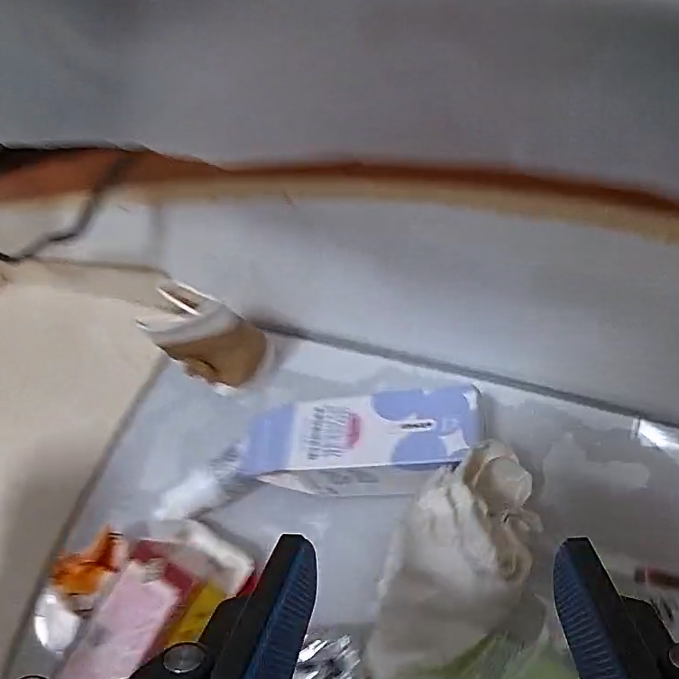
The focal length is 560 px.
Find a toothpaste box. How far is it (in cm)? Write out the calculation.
Pixel: (362, 445)
Opposite edges: (356, 397), (362, 494)
Size in pixels = √((362 - 356)² + (494 - 397)²) = 97 px
True size ≈ 4.2 cm
Distance from the camera = focal length × true size / size in pixels = 560 × 4.2 / 97 = 24.2 cm
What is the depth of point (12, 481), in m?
0.337
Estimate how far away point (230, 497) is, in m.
0.265
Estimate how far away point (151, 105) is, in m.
0.141
